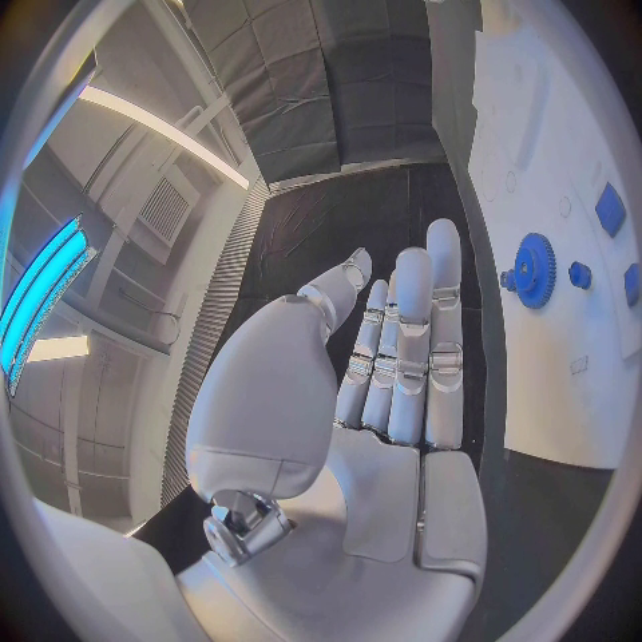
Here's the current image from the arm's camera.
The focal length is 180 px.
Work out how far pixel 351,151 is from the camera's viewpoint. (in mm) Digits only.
1032
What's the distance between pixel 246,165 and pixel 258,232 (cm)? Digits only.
141.6
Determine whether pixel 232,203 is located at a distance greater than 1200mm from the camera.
Yep.
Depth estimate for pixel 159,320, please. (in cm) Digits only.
150.5
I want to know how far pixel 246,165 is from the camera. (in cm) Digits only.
197.0
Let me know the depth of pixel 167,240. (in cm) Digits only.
145.6
